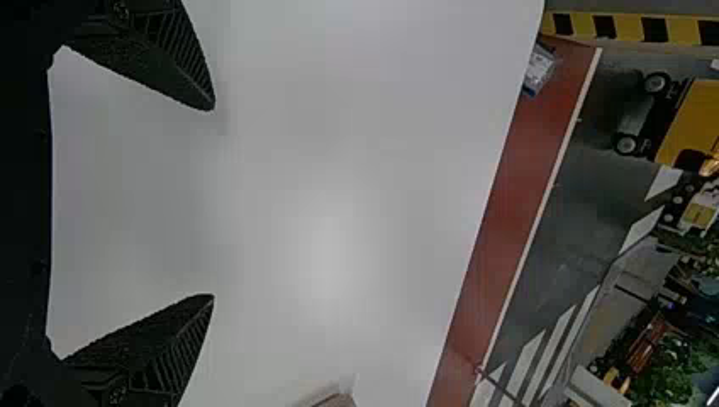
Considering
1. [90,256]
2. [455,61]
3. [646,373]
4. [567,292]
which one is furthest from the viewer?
[646,373]

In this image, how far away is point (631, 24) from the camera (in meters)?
1.563

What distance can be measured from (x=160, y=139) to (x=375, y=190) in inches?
7.42

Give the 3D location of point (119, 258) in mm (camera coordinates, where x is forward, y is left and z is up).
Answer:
(222, 146, -35)

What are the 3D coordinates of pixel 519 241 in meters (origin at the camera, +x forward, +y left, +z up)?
(2.855, -1.248, -0.309)

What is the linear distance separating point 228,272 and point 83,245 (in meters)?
0.095

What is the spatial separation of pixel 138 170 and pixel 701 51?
2.354 m

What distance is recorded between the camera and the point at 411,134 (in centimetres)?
34.5

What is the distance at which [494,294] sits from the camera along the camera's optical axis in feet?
9.654

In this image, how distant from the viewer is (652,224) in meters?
6.385

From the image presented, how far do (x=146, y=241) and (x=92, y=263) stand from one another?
0.030 meters

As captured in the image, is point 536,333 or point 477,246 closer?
point 477,246

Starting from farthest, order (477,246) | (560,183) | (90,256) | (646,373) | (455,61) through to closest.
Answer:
(646,373)
(560,183)
(477,246)
(455,61)
(90,256)

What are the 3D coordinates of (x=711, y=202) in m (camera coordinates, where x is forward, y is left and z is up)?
(6.671, -6.447, -0.012)

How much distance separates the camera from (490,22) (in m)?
0.355

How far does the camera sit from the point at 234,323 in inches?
11.81

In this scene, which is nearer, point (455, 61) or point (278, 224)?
point (278, 224)

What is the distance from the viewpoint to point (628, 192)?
4.448 metres

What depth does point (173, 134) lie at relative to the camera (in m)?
0.214

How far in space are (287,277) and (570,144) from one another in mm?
3002

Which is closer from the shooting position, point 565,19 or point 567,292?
point 565,19

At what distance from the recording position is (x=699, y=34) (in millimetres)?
1418

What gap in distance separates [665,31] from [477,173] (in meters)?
1.656
